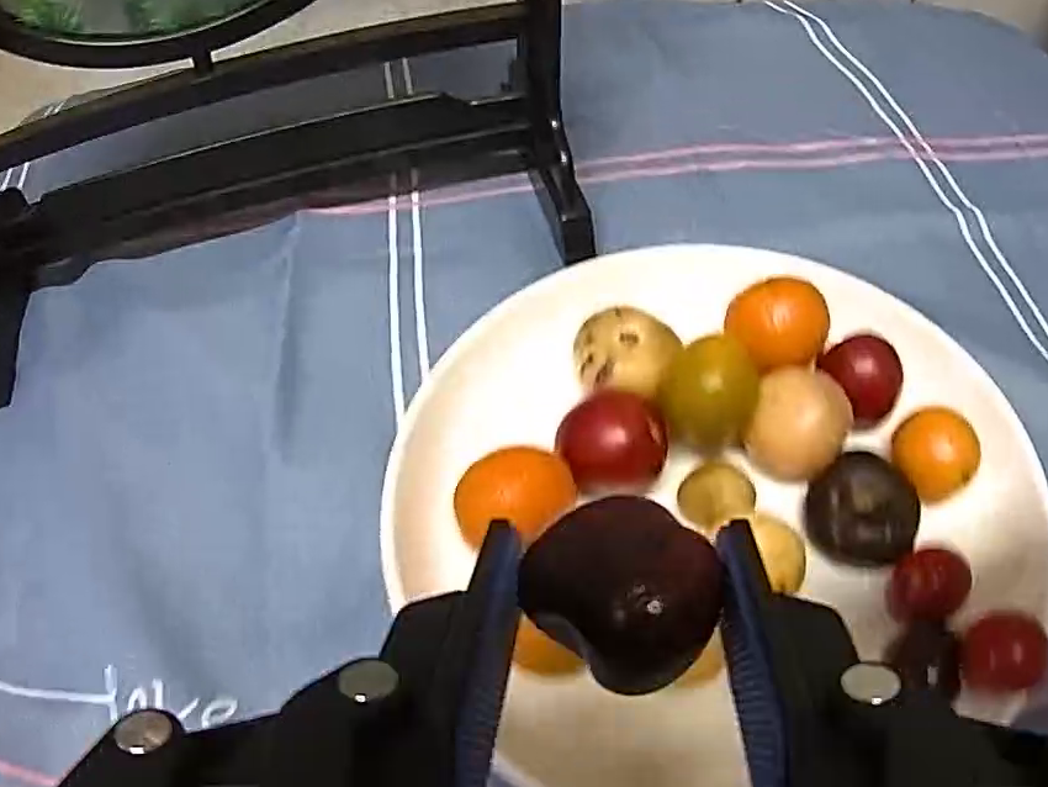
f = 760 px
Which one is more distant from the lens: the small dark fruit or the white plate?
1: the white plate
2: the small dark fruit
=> 1
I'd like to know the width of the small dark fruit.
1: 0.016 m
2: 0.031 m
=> 2
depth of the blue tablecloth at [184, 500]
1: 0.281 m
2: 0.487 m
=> 1
